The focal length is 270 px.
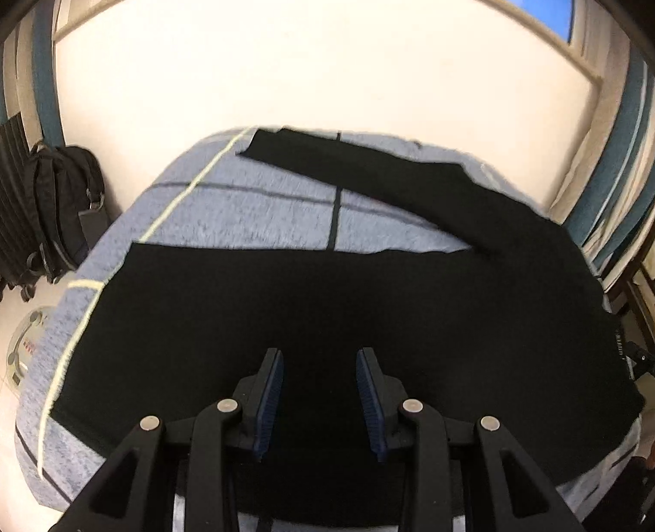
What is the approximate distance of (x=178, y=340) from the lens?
13.6cm

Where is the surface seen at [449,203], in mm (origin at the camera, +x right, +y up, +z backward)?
(143, 75, -284)

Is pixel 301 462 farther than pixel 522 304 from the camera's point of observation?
No

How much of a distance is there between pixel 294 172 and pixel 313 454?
27.8cm

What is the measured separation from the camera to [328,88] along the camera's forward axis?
0.507 metres

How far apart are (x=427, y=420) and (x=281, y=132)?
0.415m

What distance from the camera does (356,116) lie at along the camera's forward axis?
55.2 centimetres

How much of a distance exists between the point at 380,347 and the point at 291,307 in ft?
0.200

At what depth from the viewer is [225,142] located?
1.157 feet

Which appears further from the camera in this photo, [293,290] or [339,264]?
[339,264]

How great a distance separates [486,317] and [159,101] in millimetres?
828

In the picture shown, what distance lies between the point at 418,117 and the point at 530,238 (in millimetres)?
405

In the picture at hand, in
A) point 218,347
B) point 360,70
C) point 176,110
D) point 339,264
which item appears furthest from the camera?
point 176,110

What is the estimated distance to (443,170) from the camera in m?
0.367

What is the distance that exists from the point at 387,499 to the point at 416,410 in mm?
73

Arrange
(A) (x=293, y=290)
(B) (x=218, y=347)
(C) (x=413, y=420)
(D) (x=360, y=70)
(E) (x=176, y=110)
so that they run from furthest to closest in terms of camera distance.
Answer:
1. (E) (x=176, y=110)
2. (D) (x=360, y=70)
3. (A) (x=293, y=290)
4. (B) (x=218, y=347)
5. (C) (x=413, y=420)

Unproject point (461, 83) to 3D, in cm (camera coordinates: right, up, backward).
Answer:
(31.0, 42.9, -44.9)

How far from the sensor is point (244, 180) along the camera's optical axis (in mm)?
271

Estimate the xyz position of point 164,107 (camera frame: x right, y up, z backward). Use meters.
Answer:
(-0.432, 0.442, -0.527)

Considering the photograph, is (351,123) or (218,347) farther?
(351,123)

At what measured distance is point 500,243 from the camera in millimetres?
253

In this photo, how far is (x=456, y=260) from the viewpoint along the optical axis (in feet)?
0.719

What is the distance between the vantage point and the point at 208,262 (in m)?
0.182
